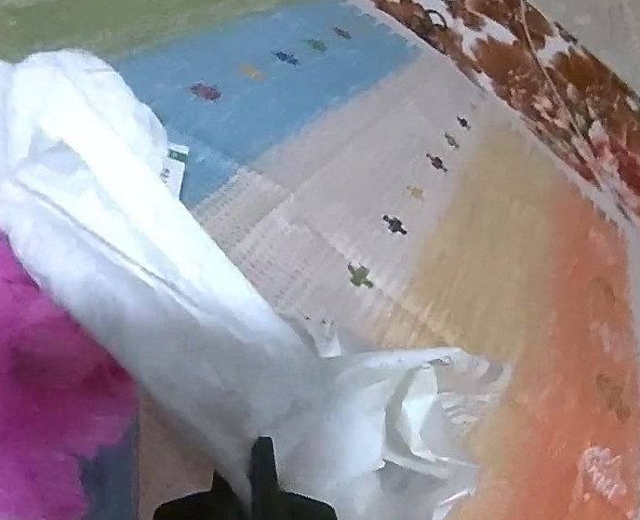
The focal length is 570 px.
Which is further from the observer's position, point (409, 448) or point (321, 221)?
point (321, 221)

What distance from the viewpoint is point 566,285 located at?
42.3cm

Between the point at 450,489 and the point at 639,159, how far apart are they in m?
0.79

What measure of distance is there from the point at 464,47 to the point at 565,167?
229 mm

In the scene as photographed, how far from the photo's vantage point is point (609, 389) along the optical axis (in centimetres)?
36.1

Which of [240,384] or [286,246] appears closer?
[240,384]

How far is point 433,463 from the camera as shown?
154 millimetres

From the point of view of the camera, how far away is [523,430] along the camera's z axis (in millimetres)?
283

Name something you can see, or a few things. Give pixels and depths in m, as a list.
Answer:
- white plastic bag (152, 269): 0.117 m

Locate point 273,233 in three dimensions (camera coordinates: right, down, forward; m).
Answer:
(-0.023, -0.013, 0.281)

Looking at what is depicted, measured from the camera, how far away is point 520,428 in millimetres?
283

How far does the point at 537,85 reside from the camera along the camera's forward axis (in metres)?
0.77

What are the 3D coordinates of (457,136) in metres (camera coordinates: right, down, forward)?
(0.125, -0.112, 0.499)

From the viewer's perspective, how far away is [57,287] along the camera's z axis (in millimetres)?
111

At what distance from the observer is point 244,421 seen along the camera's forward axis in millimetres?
117

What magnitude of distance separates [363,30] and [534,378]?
0.41 m

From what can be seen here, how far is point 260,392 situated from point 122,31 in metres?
0.32

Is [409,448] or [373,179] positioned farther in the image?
[373,179]
